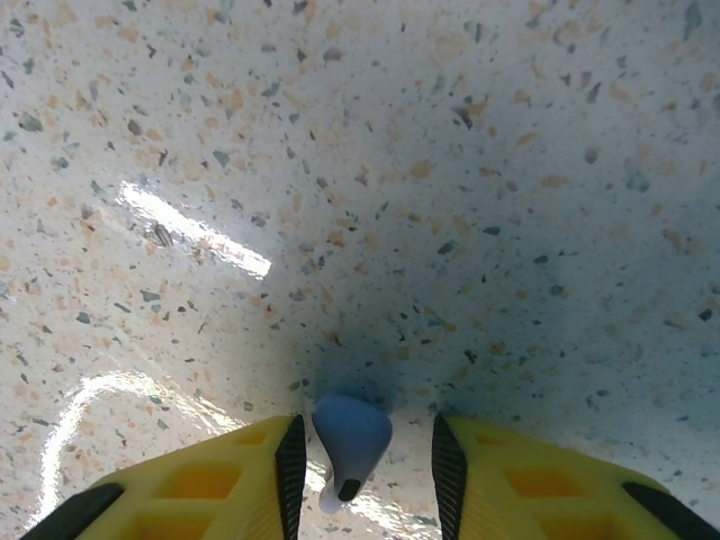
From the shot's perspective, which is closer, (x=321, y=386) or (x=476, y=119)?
(x=476, y=119)

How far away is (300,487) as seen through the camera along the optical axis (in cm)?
9.1

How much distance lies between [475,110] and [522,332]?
1.58 inches

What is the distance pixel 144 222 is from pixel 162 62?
0.03 m

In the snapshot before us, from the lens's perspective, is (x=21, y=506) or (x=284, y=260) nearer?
(x=284, y=260)

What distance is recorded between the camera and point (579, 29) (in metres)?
0.06

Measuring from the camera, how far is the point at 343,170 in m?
0.07

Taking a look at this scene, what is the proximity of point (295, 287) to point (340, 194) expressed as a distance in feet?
0.07

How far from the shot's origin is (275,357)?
9.1 centimetres

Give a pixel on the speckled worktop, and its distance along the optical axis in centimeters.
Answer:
(338, 168), 7.5 centimeters

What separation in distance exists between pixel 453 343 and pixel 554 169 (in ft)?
0.12

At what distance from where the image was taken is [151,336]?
0.306ft

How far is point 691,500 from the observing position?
0.09 m

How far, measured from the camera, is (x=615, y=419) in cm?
8.5

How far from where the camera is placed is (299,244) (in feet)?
0.27

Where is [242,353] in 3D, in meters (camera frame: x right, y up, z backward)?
(-0.025, -0.016, -0.091)

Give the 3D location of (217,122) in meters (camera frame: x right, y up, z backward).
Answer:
(-0.025, 0.026, -0.075)

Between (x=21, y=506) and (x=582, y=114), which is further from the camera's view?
(x=21, y=506)
